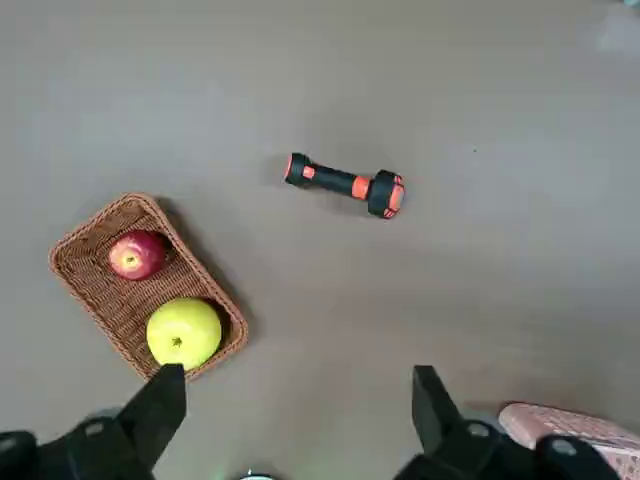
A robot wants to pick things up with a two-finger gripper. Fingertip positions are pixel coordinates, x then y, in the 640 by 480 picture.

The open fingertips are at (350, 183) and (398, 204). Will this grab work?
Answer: No

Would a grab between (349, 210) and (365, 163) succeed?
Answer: Yes

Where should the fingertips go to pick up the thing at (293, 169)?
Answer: [[340, 201], [347, 165]]

